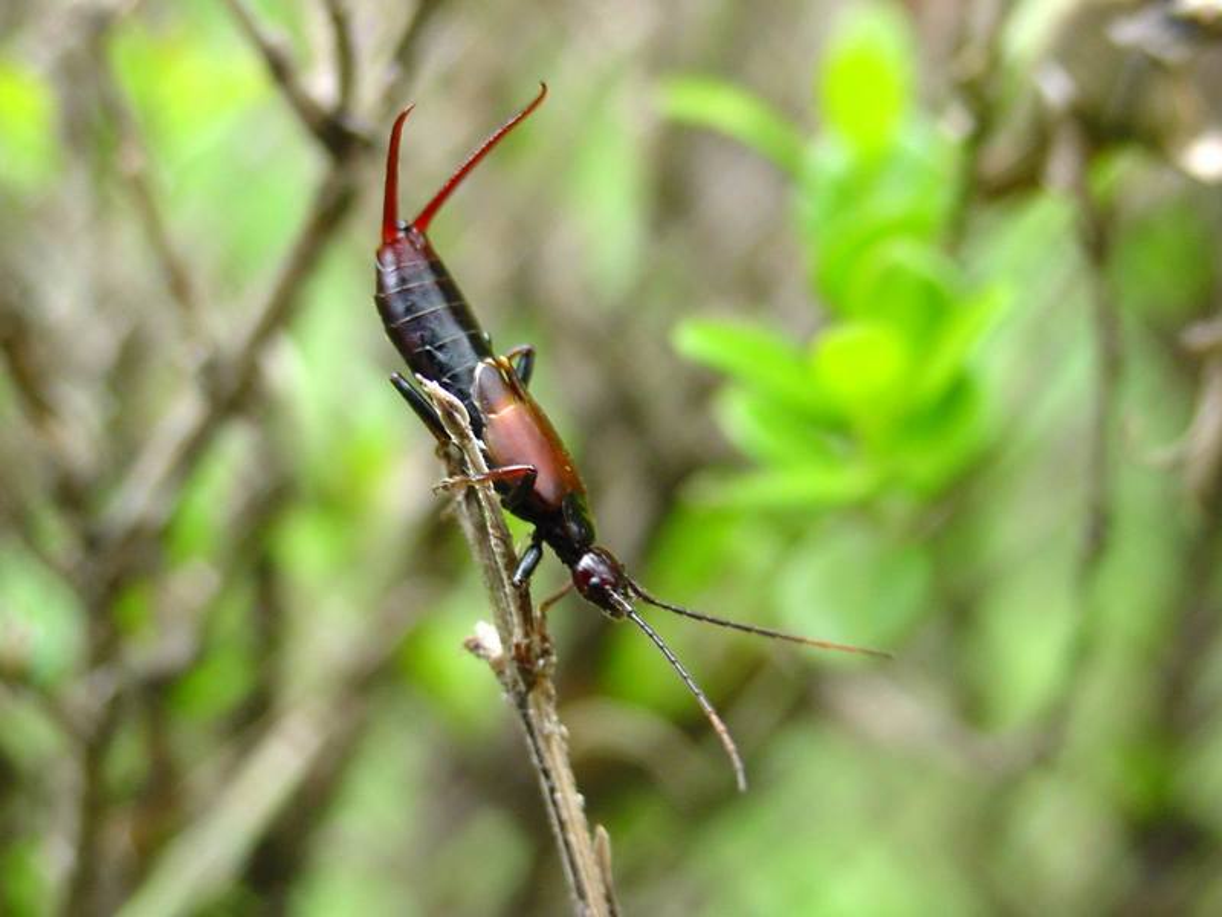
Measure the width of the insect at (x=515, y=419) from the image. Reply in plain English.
My estimate is 0.3 cm.
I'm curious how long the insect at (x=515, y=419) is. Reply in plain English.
I'd guess 1.9 cm.
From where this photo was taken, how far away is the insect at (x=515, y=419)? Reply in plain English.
About 5.4 cm.
